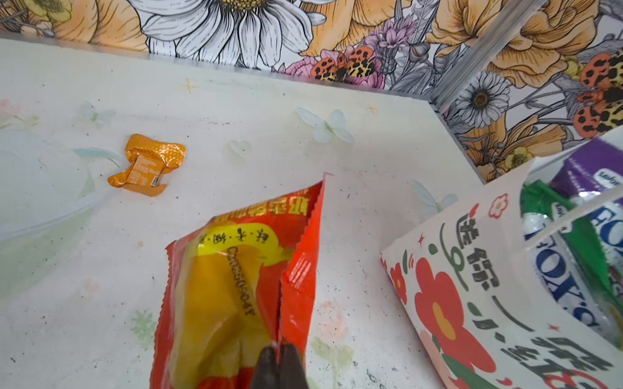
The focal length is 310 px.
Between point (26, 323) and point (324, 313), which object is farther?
point (324, 313)

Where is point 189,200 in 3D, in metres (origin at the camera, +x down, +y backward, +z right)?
(0.007, -0.372, -0.153)

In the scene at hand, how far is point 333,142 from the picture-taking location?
562 mm

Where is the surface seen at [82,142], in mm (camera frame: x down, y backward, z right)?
(-59, -354, -281)

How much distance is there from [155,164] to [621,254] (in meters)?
0.44

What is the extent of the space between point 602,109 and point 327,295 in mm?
605

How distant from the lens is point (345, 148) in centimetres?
56.8

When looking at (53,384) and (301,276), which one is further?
(53,384)

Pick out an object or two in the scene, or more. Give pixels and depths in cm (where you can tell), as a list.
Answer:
- crumpled orange wrapper [147,161]: 35.9 cm
- glossy red-and-yellow packet [231,305]

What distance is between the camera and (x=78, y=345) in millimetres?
250

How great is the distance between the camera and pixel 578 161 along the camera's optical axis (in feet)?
0.81

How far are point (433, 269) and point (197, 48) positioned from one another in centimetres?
50.1

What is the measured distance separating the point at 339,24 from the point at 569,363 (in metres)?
0.57

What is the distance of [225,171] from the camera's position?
0.42 metres

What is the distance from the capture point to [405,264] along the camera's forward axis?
0.37 m

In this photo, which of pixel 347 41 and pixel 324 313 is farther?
pixel 347 41

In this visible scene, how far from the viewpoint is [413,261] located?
13.66 inches

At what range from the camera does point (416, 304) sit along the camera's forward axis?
1.154ft
